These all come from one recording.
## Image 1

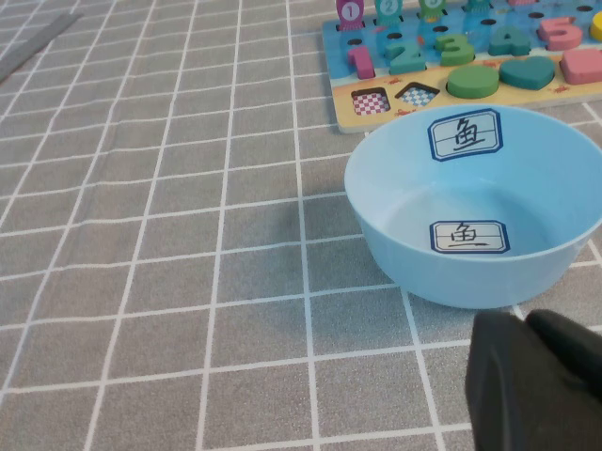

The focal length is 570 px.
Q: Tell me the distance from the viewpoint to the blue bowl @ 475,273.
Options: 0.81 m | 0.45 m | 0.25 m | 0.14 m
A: 0.25 m
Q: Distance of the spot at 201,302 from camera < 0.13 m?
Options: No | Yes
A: No
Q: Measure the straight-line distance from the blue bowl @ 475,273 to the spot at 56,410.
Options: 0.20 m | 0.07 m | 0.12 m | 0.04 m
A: 0.20 m
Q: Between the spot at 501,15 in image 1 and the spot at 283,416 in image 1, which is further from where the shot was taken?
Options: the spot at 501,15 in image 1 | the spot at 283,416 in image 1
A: the spot at 501,15 in image 1
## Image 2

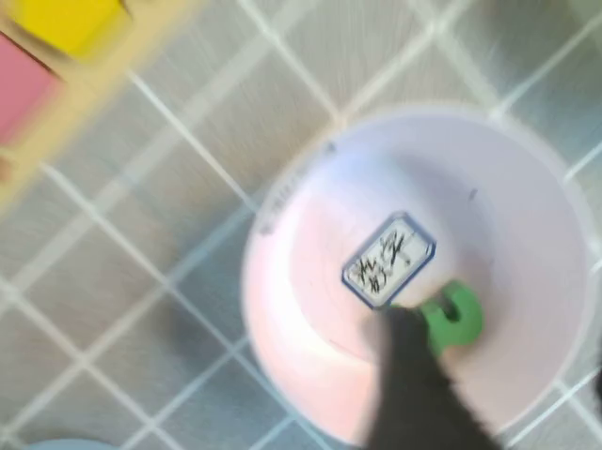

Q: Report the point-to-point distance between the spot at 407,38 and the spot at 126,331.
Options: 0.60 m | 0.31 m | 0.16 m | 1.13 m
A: 0.16 m
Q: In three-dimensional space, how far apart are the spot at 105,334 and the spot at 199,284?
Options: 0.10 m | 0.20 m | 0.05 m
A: 0.05 m
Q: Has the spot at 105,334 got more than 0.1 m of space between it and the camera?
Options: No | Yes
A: Yes
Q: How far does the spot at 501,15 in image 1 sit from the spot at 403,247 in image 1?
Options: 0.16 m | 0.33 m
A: 0.33 m
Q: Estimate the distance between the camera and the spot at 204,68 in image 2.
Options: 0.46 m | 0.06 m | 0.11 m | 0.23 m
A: 0.23 m
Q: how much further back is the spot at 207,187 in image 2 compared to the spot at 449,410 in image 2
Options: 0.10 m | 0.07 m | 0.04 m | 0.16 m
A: 0.16 m
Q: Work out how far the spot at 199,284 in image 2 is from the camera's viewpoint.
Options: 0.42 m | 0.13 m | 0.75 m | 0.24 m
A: 0.24 m
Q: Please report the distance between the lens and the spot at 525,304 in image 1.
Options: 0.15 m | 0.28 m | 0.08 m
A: 0.28 m
